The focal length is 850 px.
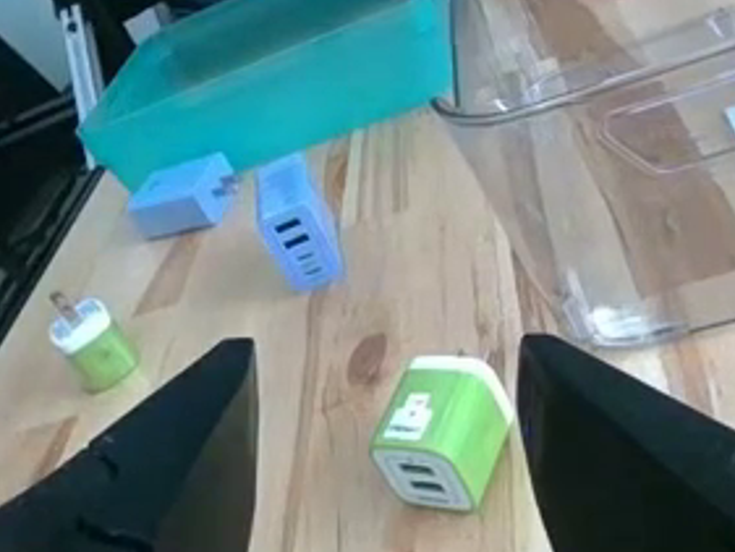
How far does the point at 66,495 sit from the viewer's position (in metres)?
0.065

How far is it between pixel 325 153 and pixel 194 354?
0.569ft

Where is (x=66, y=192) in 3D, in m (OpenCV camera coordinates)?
(-0.239, -0.067, 0.659)

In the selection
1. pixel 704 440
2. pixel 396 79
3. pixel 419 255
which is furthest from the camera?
pixel 396 79

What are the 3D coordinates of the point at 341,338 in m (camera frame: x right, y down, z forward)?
(-0.012, 0.027, 0.378)

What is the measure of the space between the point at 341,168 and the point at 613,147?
27.8 centimetres

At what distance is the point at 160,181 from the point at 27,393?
6.20 inches

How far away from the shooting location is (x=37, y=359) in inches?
18.68

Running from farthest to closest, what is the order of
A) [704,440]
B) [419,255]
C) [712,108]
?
[419,255]
[712,108]
[704,440]

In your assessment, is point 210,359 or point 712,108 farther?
point 712,108

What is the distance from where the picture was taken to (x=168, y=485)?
67 mm

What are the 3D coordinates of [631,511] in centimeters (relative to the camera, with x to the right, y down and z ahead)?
(2.4, 2.1, 8.0)

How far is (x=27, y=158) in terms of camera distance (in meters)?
0.843

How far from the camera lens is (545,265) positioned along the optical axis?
0.916 ft

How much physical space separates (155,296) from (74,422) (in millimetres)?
92

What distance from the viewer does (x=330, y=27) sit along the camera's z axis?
68.6cm

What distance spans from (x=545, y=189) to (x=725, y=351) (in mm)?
86

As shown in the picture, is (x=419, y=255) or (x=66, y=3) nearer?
(x=419, y=255)

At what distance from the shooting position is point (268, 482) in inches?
12.83

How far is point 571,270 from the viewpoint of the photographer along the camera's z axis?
279mm

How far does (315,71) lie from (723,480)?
1.537 ft

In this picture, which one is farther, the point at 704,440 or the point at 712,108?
the point at 712,108

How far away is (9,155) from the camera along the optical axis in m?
0.841
